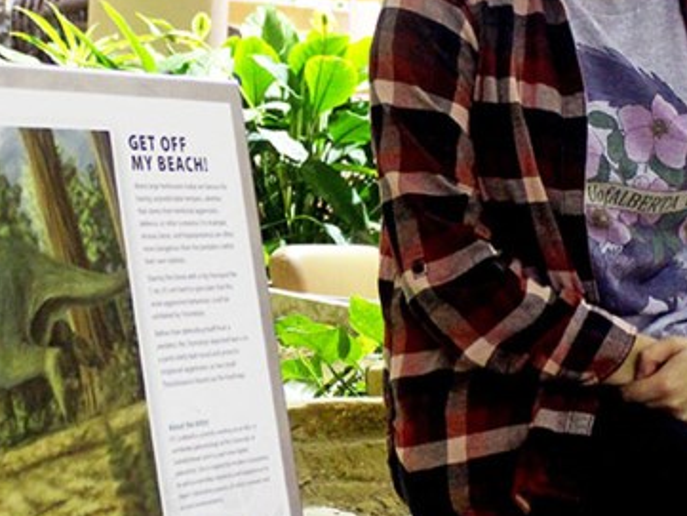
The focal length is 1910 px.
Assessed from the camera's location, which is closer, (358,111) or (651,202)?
(651,202)

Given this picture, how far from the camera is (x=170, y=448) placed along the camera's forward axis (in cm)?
160

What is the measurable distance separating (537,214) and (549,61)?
19 centimetres

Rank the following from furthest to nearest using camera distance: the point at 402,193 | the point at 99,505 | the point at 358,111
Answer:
the point at 358,111
the point at 402,193
the point at 99,505

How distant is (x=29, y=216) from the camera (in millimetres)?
1520

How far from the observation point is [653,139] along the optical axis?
2.29m

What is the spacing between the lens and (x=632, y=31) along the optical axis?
2369 mm

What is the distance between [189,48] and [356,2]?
13851mm

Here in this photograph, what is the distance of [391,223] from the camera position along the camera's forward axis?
7.18 ft

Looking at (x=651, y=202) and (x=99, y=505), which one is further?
(x=651, y=202)

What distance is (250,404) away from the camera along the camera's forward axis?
1.68 meters

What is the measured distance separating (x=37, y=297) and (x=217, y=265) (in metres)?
0.22

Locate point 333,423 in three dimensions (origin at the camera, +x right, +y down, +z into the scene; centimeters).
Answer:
(-2, 29, 340)

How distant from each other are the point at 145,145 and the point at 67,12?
1205cm

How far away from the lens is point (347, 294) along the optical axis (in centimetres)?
438

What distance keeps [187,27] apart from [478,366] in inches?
307

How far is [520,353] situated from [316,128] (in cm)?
322

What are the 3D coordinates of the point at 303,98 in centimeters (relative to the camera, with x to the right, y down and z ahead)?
(-11, -44, 528)

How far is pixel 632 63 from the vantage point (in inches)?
91.4

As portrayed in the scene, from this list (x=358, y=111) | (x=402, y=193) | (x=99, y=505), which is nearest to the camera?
(x=99, y=505)

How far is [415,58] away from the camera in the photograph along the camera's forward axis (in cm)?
220

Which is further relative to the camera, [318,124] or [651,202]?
[318,124]

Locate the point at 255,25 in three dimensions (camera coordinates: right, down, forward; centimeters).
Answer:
(-28, -73, 600)
